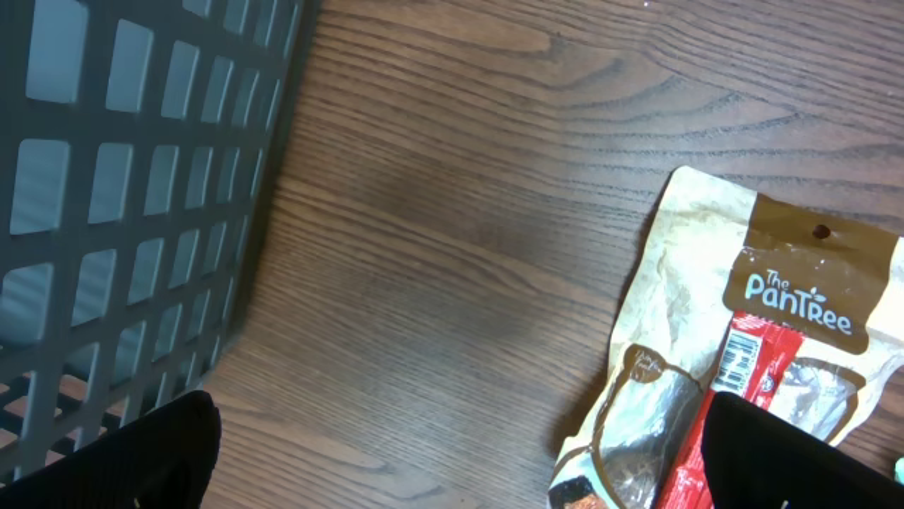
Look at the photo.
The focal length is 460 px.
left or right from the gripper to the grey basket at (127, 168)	left
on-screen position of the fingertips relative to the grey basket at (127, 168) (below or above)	below
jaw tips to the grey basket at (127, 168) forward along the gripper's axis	7.0cm
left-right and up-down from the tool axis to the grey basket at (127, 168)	left 10.2cm and up 3.4cm
